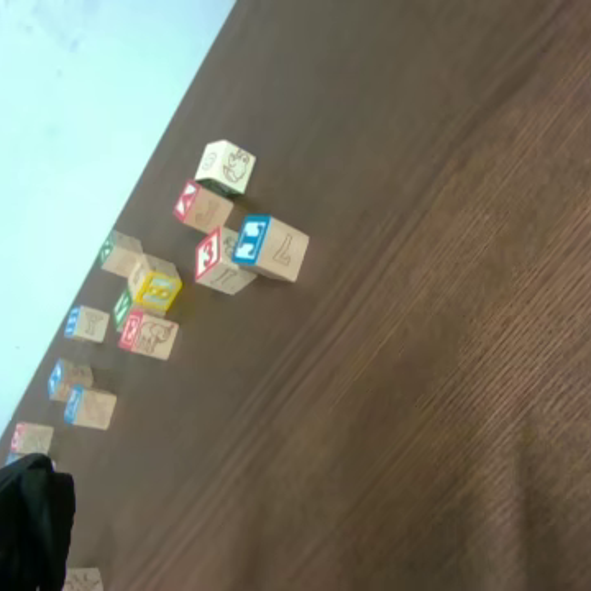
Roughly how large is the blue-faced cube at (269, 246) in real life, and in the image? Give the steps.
True span ≈ 4.2 cm
Endpoints: (238, 236), (303, 257)
Span in the image = √((303 − 238)² + (257 − 236)²) = 68 px
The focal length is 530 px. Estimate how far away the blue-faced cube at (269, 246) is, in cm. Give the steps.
Depth = focal length × true span ÷ span in the image = 530 × 4.2 ÷ 68 = 32.7 cm
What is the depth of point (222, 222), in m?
0.414
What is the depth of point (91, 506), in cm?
43.7
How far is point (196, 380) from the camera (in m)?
0.373
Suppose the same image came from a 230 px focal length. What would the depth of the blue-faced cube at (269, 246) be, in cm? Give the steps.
Depth = focal length × true span ÷ span in the image = 230 × 4.2 ÷ 68 = 14.2 cm
